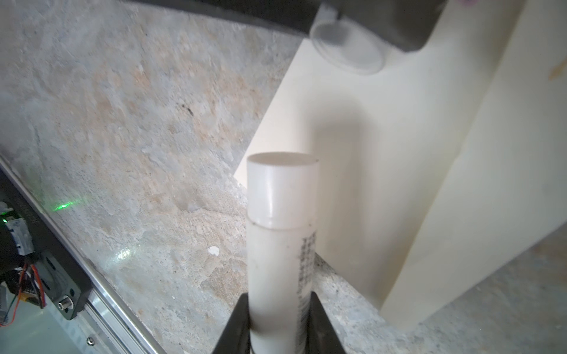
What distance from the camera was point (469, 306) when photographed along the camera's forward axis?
0.087 metres

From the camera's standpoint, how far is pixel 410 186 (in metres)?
0.082

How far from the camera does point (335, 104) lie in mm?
86

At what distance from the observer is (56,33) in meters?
0.139

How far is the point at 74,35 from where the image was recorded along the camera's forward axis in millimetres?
134

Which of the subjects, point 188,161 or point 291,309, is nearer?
point 291,309

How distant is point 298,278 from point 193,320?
0.138 m

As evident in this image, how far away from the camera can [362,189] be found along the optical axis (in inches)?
3.54

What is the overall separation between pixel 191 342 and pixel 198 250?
88mm

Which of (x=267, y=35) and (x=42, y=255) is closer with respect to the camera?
(x=267, y=35)

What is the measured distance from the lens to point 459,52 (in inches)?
2.69

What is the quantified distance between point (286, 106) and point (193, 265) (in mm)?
121

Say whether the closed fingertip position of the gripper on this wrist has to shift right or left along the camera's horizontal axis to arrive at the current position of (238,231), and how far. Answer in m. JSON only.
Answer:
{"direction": "left", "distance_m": 0.021}

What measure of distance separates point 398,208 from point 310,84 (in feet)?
0.209

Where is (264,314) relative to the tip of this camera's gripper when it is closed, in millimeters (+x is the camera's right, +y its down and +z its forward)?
(-2, -10, -25)

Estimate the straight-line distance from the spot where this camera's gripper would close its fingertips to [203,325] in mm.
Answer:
97

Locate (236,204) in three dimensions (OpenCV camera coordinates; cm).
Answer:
(-2.2, 0.8, 11.9)

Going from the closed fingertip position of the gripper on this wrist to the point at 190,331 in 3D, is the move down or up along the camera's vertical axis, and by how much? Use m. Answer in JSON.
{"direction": "down", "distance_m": 0.059}

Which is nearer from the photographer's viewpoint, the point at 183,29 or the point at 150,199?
the point at 183,29

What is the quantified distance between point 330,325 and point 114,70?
180 mm

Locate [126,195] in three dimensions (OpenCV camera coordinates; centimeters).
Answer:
(-11.4, 0.3, 15.4)

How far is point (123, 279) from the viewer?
184 mm

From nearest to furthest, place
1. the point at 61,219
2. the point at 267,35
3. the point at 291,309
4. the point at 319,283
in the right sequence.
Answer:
the point at 291,309 < the point at 267,35 < the point at 319,283 < the point at 61,219

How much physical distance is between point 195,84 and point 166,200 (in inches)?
2.95

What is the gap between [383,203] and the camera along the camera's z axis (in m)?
0.088

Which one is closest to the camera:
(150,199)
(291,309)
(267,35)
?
(291,309)

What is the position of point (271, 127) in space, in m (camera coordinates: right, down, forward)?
(-0.001, -0.030, 0.099)
